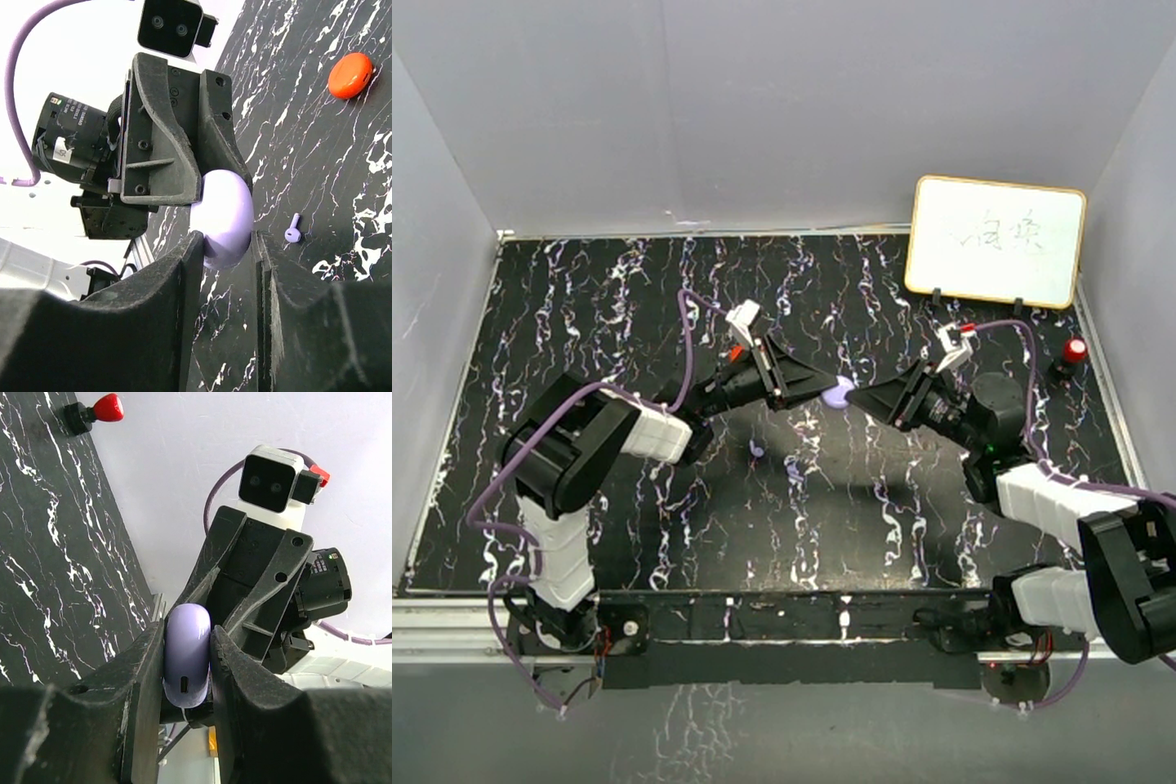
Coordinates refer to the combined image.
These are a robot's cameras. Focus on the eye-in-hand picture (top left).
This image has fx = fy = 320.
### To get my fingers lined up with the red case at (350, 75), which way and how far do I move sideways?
right: 12.1 centimetres

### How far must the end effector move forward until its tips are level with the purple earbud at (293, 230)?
10.7 centimetres

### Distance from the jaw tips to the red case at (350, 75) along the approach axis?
22.4 centimetres

